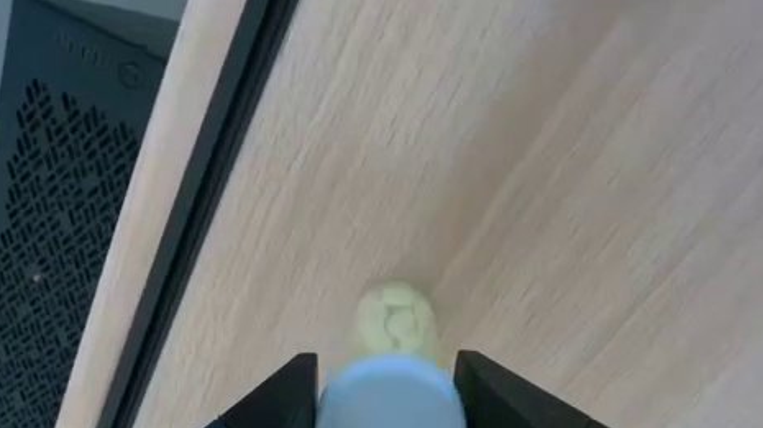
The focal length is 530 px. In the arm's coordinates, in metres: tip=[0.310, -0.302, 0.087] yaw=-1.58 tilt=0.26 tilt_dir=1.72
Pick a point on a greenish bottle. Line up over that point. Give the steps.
Greenish bottle: at (392, 417)
Going straight down, the gripper lands at: (388, 375)
Gap right in the picture ~ 0.004 m
Gap up in the picture ~ 0.003 m
Picture right, in the arm's axes = (cos(yaw), sin(yaw)) = (cos(-1.58), sin(-1.58)) = (-0.009, -1.000)
Picture up, in the arm's axes = (-sin(yaw), cos(yaw)) = (1.000, -0.009)
Move = gap right * picture right + gap up * picture up = 0.004 * (-0.009, -1.000) + 0.003 * (1.000, -0.009) = (0.003, -0.004) m
Target = tip + move = (0.310, -0.302) + (0.003, -0.004) = (0.313, -0.306) m
Length of the move = sqrt(0.003**2 + (-0.004)**2) = 0.005 m
Already lined up (within 0.02 m)? 0.005 < 0.02, so yes
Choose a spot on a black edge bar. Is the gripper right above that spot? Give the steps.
Black edge bar: at (201, 200)
Going straight down, the gripper lands at: (388, 375)
Gap right in the picture ~ -0.059 m
Gap up in the picture ~ 0.023 m
Picture right, in the arm's axes = (cos(yaw), sin(yaw)) = (cos(-1.58), sin(-1.58)) = (-0.009, -1.000)
Picture up, in the arm's axes = (-sin(yaw), cos(yaw)) = (1.000, -0.009)
Move = gap right * picture right + gap up * picture up = -0.059 * (-0.009, -1.000) + 0.023 * (1.000, -0.009) = (0.024, 0.059) m
Target = tip + move = (0.310, -0.302) + (0.024, 0.059) = (0.334, -0.243) m
Length of the move = sqrt(0.024**2 + 0.059**2) = 0.064 m
Lined up (within 0.02 m)? 0.064 >= 0.02, so no
